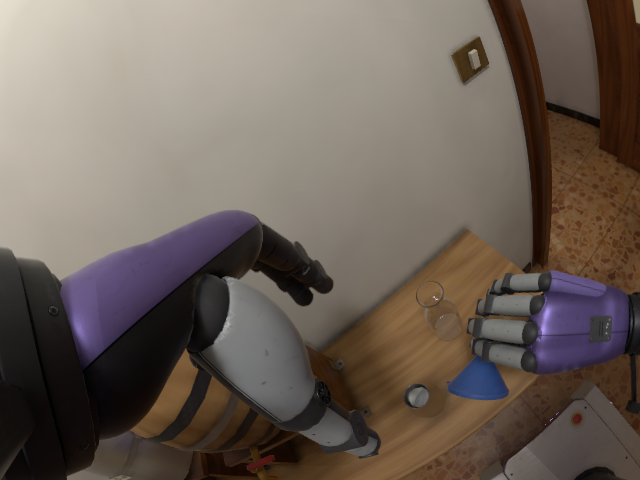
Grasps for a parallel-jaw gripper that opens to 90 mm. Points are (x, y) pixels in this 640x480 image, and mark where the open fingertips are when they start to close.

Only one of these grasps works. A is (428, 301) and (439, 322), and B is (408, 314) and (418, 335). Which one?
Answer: A

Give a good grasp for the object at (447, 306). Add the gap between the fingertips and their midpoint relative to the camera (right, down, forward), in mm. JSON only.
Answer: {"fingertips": [[423, 316], [449, 295]], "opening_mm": 70, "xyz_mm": [242, 137, 549]}

